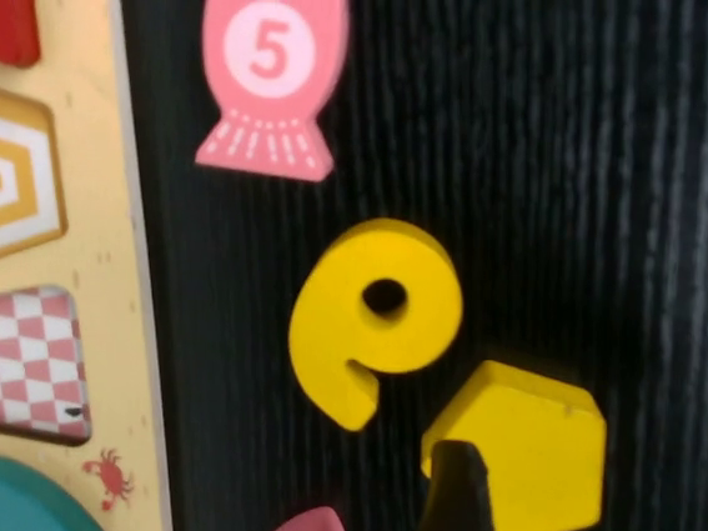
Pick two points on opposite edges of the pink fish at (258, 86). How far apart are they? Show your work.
Actual span ≈ 2.1 cm
Endpoints: (209, 84), (332, 90)
Span in the image = √((332 − 209)² + (90 − 84)²) = 123 px
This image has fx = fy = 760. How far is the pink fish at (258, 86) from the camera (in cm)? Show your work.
Distance = focal length × actual span / span in the image = 760 × 2.1 / 123 = 13.0 cm
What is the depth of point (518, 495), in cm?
14.2
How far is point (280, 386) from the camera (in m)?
0.148
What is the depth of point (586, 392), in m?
0.141
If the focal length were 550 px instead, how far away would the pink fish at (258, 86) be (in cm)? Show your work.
Distance = focal length × actual span / span in the image = 550 × 2.1 / 123 = 9.4 cm
